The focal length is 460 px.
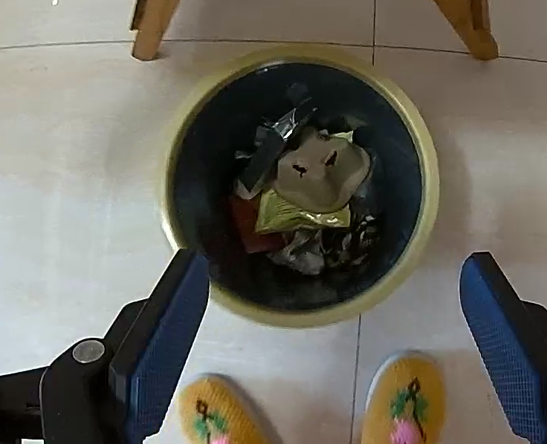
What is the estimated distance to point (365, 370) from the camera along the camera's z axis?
0.47 m

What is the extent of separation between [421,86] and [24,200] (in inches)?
19.33

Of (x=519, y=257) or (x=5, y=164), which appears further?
(x=5, y=164)

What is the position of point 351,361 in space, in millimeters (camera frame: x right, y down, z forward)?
(78, 151, 468)

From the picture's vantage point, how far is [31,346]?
0.52 m

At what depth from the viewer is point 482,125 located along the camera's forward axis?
425mm

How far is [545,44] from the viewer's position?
40.8 cm

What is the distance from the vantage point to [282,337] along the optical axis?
18.76 inches

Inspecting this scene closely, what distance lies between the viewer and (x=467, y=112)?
0.43m

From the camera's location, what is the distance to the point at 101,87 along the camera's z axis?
50.2 centimetres

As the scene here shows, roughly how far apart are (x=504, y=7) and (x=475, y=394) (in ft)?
1.41

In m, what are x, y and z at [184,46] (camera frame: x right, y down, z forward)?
(-0.105, -0.195, 0.486)

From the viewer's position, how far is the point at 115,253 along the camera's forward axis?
504mm

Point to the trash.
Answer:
[309,191]

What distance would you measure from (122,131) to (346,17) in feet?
0.93

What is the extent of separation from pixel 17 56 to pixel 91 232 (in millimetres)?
263

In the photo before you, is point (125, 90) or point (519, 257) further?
point (125, 90)
